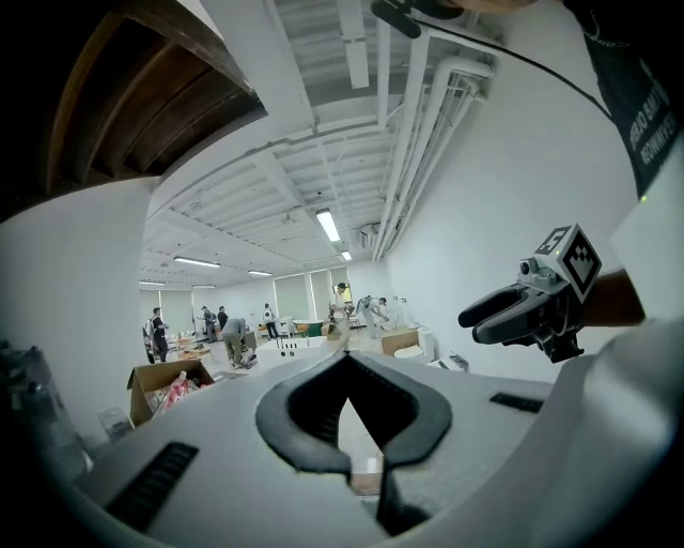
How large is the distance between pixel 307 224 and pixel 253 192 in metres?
0.965

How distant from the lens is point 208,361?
10.956 feet

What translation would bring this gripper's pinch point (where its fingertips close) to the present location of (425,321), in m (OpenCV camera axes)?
(1.454, 0.834, 2.517)

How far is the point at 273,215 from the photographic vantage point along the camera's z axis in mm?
2072

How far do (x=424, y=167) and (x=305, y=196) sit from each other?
5.166 feet

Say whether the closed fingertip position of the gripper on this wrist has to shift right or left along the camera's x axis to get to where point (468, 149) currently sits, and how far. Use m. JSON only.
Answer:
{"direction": "right", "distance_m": 0.988}

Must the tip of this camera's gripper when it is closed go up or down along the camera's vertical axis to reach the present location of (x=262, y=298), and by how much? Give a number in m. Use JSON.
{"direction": "down", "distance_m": 0.750}

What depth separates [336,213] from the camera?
2.783 meters

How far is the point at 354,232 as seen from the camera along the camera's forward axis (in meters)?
3.750

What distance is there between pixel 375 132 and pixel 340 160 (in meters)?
0.489

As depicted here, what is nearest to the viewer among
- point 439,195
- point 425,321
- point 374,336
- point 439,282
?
point 439,195

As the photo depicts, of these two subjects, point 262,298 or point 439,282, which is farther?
point 262,298

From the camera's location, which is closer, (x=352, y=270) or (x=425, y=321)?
(x=425, y=321)

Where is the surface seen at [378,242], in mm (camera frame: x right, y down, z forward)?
(794, -673, 3577)

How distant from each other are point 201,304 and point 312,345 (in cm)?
421.0

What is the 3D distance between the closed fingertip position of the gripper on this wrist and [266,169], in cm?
164.1

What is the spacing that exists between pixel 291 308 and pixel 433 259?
405.0 cm

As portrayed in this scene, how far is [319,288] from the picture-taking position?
15.370 feet

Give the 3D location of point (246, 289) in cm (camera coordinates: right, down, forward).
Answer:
(-308.4, 55.5, 462.3)

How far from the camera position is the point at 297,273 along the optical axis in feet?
15.740

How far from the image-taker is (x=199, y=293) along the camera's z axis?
4.273 meters

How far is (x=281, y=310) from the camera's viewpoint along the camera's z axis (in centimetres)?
467.6

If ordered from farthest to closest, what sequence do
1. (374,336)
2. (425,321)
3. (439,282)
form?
1. (374,336)
2. (425,321)
3. (439,282)

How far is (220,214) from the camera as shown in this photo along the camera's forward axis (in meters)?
2.060

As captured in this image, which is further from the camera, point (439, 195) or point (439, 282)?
point (439, 282)

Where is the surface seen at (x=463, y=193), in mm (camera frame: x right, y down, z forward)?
(1078, -713, 1172)

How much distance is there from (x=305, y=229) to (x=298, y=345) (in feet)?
7.878
